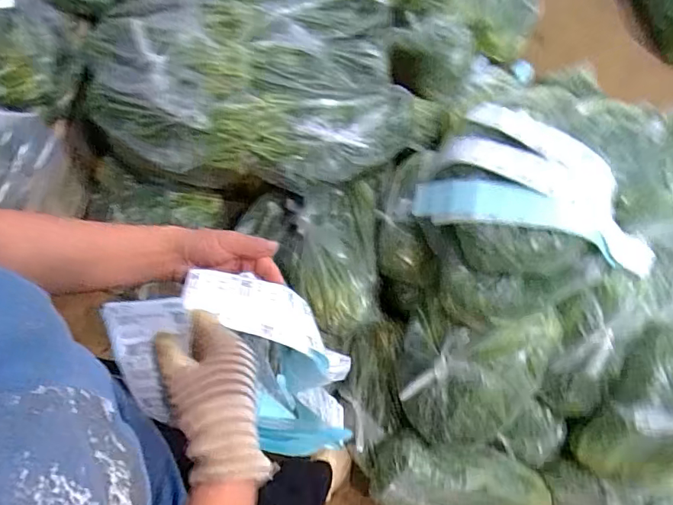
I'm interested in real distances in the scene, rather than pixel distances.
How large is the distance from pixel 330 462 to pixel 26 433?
1052 mm

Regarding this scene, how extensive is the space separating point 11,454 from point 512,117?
1051 mm

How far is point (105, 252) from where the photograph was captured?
0.454m

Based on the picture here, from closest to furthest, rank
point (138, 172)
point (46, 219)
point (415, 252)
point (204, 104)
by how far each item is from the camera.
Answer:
point (46, 219)
point (204, 104)
point (415, 252)
point (138, 172)

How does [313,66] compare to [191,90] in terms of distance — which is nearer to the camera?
[191,90]

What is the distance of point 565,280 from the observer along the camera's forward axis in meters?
0.945

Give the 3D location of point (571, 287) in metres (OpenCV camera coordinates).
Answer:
(0.475, 0.072, 0.939)

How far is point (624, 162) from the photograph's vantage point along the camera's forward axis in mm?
1152

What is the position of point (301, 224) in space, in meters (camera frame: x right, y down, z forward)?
(-0.087, -0.068, 1.134)

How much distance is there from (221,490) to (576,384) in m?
0.937

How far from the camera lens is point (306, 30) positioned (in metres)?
1.104

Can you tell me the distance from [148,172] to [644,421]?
135.3 cm

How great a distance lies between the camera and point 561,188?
0.925m

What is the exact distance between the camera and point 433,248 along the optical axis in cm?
103.7

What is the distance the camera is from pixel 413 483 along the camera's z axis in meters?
1.037

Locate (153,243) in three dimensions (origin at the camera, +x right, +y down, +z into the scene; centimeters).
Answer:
(-18.3, -0.9, 46.3)

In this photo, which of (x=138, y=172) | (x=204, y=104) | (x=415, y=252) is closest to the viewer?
(x=204, y=104)

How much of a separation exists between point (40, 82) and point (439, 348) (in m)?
1.074

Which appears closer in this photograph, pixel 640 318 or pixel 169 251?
pixel 169 251

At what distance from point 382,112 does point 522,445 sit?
84.5cm

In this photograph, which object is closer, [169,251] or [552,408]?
[169,251]

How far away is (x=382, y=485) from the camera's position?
3.454 feet

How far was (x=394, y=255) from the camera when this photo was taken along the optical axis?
1.137m
